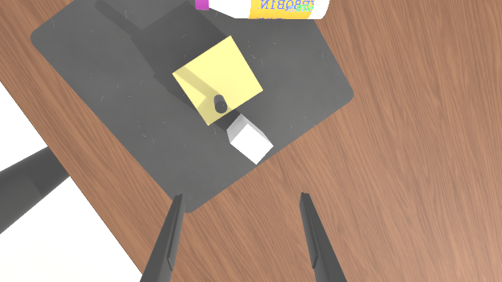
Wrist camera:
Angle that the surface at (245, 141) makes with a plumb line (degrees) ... 90 deg
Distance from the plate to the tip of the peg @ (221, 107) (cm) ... 5.0 centimeters
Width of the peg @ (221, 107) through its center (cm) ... 1.1 centimeters
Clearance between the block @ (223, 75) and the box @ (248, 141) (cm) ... 1.5 centimeters
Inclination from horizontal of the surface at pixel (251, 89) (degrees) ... 0 deg
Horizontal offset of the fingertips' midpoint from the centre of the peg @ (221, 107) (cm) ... 2.9 centimeters
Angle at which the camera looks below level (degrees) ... 72 deg
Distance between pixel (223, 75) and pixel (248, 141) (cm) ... 7.3 centimeters
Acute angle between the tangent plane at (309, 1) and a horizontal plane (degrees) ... 25 deg
